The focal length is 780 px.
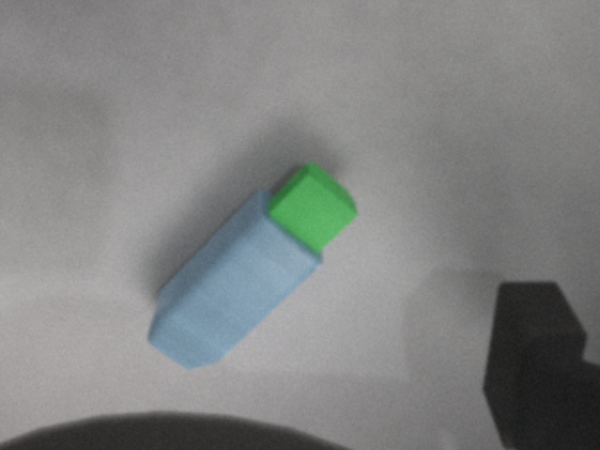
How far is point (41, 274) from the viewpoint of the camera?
0.164 m

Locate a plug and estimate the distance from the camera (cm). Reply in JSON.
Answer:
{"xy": [249, 268], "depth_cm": 14.8}

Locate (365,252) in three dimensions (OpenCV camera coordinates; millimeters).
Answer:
(14, 6, 163)

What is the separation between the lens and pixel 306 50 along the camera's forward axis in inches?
5.60

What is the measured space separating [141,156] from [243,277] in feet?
0.102

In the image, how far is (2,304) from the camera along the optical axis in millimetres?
167

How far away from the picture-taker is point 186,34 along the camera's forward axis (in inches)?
5.55

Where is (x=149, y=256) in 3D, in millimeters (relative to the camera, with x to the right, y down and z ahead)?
(-31, 6, 162)

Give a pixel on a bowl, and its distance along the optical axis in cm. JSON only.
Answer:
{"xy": [179, 61], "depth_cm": 14.3}

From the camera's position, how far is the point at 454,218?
5.97 inches

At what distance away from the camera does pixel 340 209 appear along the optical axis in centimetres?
14.6

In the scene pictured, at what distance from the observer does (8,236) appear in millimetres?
159

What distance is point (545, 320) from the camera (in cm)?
12.2
